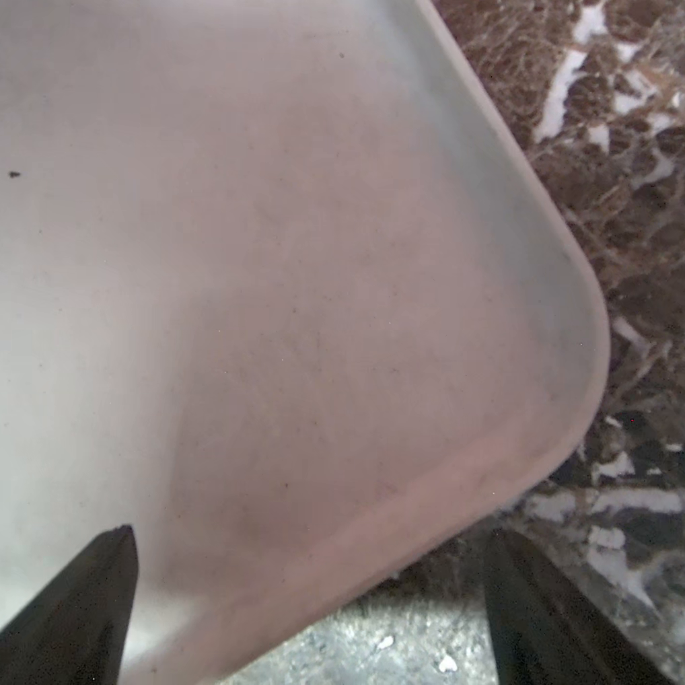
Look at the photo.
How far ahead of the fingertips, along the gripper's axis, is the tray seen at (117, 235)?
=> 6.0 centimetres.
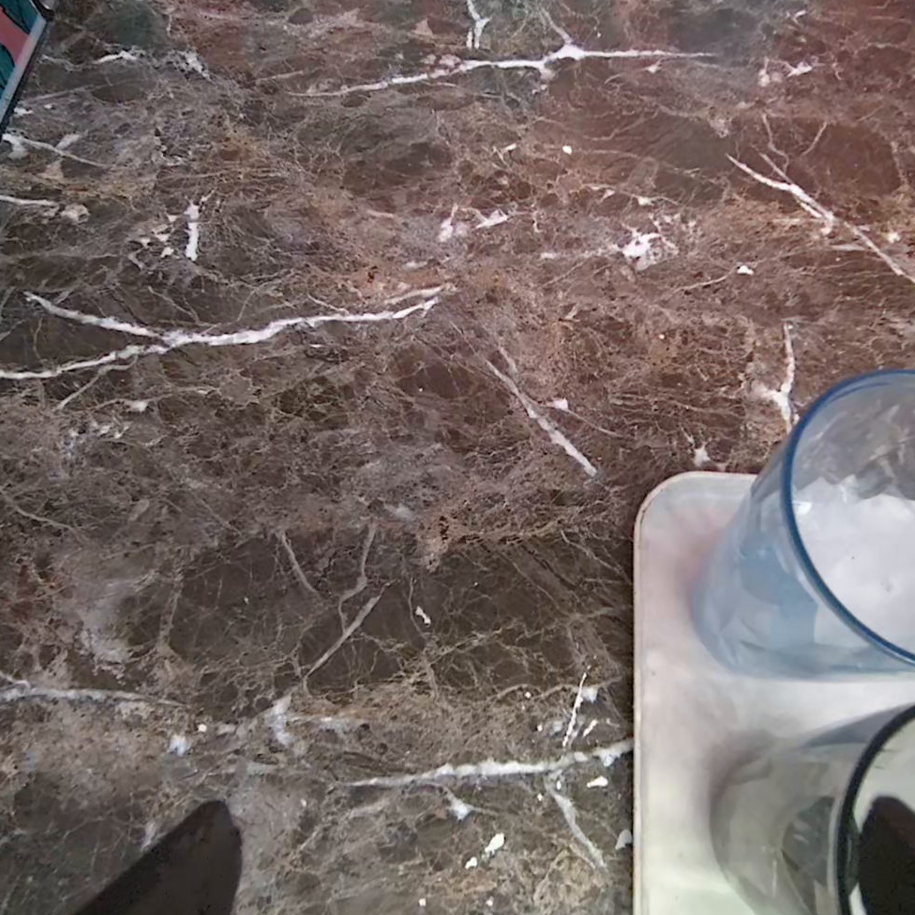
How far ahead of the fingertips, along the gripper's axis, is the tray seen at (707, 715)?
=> 14.7 centimetres.
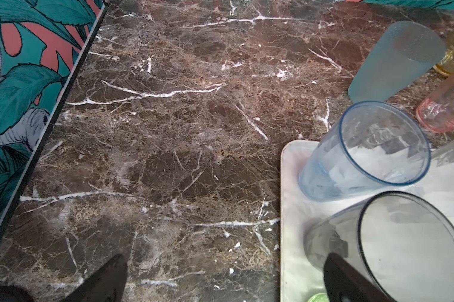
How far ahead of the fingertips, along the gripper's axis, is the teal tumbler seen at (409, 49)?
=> 24.1 centimetres.
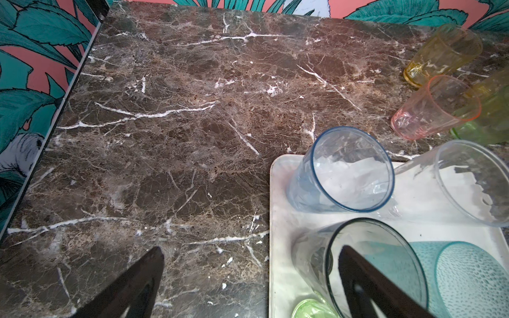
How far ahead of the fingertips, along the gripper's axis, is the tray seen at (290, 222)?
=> 14.8 centimetres.
